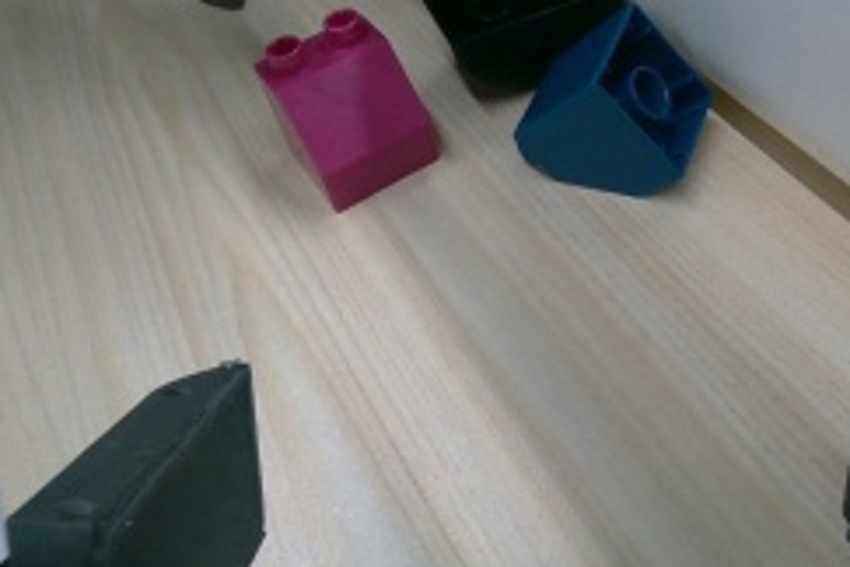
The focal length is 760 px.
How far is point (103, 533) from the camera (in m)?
0.06
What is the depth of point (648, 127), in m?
0.18
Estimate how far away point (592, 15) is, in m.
0.20
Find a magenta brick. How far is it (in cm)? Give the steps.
Pixel: (348, 103)
Opposite edges: (311, 35), (392, 183)
Apparent span = √((392 − 311)² + (183 − 35)²) = 169 px
Actual span ≈ 4.2 cm
Distance from the camera = focal length × actual span / apparent span = 760 × 4.2 / 169 = 18.9 cm
